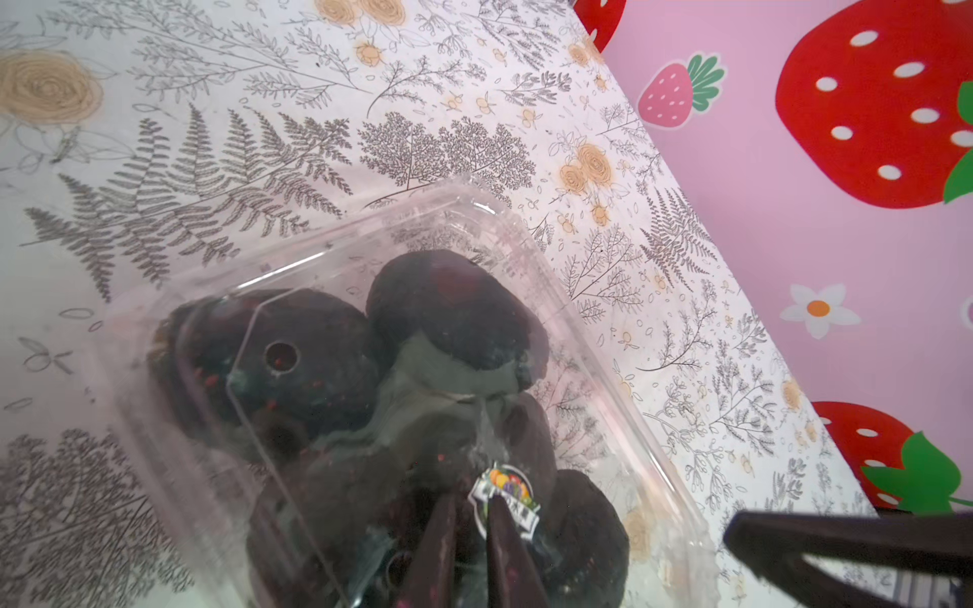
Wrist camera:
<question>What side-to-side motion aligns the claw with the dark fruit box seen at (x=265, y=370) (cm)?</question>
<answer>For the dark fruit box: 6.1 cm to the left.</answer>
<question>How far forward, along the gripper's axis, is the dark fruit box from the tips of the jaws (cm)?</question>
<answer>Roughly 1.9 cm ahead of the tips.</answer>
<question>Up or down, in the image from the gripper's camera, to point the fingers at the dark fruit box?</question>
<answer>Shift up, then it points at the dark fruit box.</answer>
